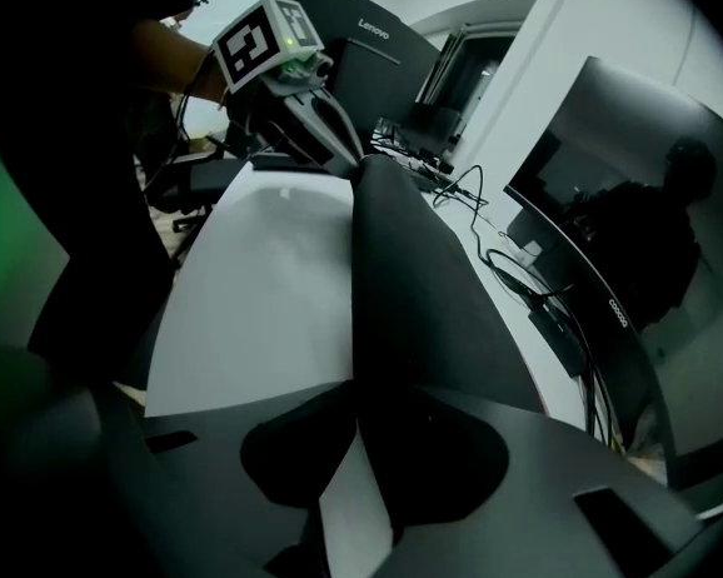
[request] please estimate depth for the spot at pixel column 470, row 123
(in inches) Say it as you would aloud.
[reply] twenty inches
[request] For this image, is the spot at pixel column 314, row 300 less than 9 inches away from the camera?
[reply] yep
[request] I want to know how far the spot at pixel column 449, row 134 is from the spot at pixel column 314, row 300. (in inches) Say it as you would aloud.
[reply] thirty-one inches
